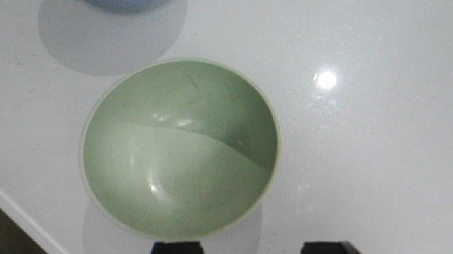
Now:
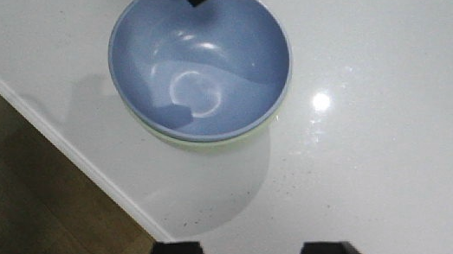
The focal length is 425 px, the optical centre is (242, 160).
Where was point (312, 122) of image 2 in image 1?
[307, 193]
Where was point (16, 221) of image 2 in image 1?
[15, 236]
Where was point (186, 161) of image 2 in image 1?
hidden
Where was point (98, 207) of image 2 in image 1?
hidden
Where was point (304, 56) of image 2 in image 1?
[297, 111]
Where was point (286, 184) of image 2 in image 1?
out of view
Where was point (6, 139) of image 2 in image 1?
hidden
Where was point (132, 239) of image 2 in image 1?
hidden
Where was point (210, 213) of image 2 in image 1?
out of view
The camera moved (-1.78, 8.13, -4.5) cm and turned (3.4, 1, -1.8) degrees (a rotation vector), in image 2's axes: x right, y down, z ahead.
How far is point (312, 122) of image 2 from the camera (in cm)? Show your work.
Same point in image 1: (307, 193)
Lens distortion: small
With the camera's turn undone = (307, 193) rotated by (-3.4, -1, 1.8) degrees = (298, 220)
Disparity in y = 220 - 122 = 98 px
Pixels from centre = 220 - 160 = 60 px
Depth = (focal length × move down - pixels from centre × move ahead) / disparity = (425 × 8.13 - 60 × (-4.5)) / 98 = (3455.25 - (-270)) / 98 = 3725.25 / 98 = 38.0 cm
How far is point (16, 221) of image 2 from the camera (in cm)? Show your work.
Same point in image 1: (15, 236)
Lens distortion: small
With the camera's turn undone = (15, 236) rotated by (-3.4, -1, 1.8) degrees = (0, 256)
Disparity in y = 256 - 221 = 35 px
Pixels from centre = 256 - 160 = 96 px
Depth = (focal length × move down - pixels from centre × move ahead) / disparity = (425 × 8.13 - 96 × (-4.5)) / 35 = (3455.25 - (-432)) / 35 = 3887.25 / 35 = 111.1 cm
